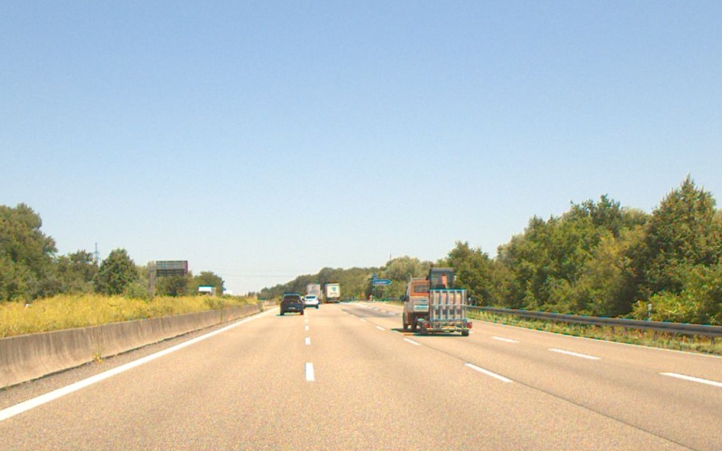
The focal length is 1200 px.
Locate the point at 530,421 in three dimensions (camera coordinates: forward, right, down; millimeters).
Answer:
(15161, 2143, 2371)

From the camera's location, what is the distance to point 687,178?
57764mm

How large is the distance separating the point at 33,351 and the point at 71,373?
2.16 m

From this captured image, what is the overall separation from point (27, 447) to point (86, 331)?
49.9 ft

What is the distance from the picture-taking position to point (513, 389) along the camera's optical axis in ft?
66.6

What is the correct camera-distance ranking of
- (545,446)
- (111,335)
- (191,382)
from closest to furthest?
(545,446) → (191,382) → (111,335)

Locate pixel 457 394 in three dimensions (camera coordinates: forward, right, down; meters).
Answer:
(19.38, 1.55, 2.61)

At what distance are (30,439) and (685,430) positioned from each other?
297 inches

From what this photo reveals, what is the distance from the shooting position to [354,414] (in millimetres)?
15933

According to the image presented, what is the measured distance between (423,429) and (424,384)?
24.2 feet

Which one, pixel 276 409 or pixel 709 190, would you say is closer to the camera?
pixel 276 409

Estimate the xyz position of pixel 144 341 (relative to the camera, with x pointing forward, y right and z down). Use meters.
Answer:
(35.84, -6.48, 3.30)

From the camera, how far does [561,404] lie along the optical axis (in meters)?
17.7

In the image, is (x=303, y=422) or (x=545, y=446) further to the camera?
(x=303, y=422)

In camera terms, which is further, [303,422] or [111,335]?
[111,335]

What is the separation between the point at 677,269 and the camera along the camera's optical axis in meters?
55.5

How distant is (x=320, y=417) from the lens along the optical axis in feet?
50.9

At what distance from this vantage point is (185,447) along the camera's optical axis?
1216cm

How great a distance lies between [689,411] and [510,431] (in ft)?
13.1

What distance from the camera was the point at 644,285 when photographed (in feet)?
187

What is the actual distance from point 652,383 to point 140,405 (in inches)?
391

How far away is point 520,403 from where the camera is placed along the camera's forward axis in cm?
1771

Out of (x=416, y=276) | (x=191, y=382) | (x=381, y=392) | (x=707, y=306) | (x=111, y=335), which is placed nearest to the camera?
(x=381, y=392)
